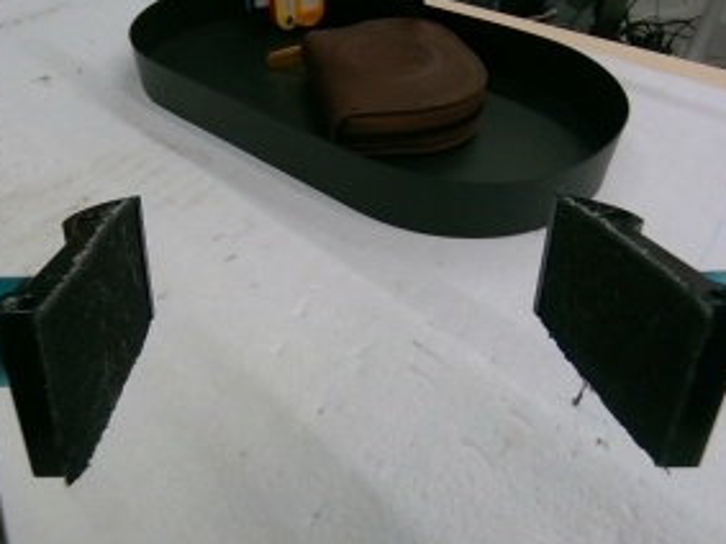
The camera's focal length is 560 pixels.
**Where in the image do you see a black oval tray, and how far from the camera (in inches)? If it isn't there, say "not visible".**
(x=540, y=191), 9.1 inches

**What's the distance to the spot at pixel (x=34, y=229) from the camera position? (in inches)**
Approx. 9.3 inches

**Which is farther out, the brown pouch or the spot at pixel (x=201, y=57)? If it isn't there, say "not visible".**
The spot at pixel (x=201, y=57)

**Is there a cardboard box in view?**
Nope

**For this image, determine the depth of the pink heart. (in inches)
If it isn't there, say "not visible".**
not visible

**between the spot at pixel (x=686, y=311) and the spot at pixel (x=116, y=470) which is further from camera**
The spot at pixel (x=116, y=470)

